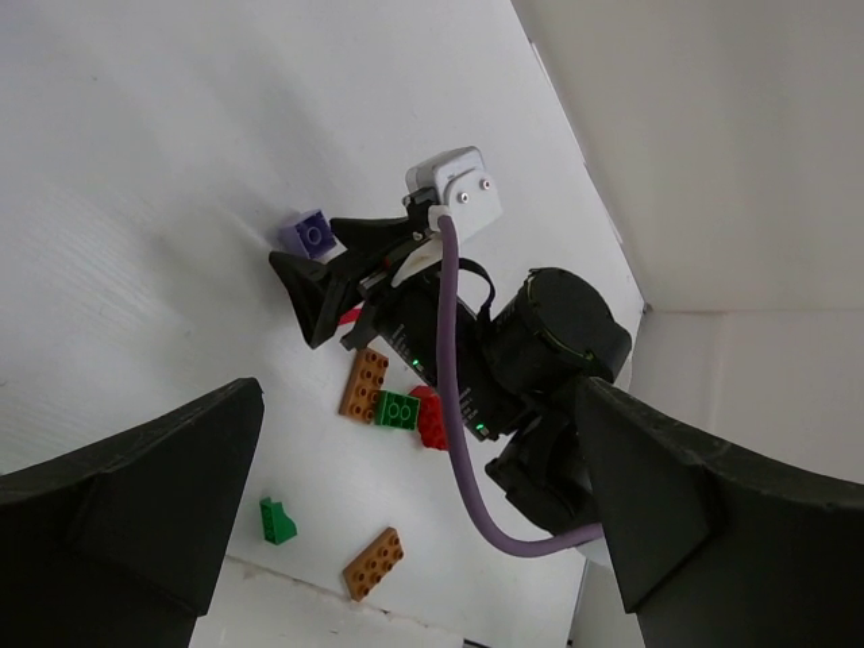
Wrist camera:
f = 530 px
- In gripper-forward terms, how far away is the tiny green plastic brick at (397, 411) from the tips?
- approximately 16.5 centimeters
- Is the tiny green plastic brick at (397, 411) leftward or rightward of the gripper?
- left
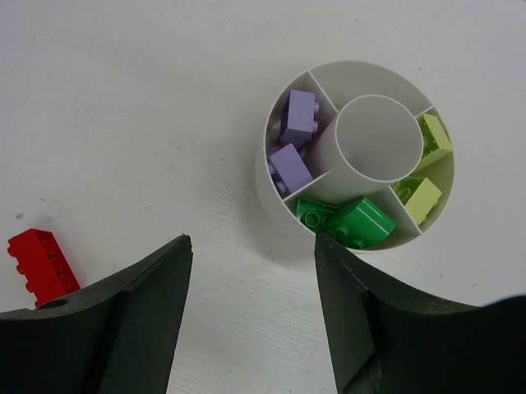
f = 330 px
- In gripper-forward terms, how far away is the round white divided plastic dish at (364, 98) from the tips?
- approximately 10.9 centimeters
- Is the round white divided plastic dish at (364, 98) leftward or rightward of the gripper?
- right
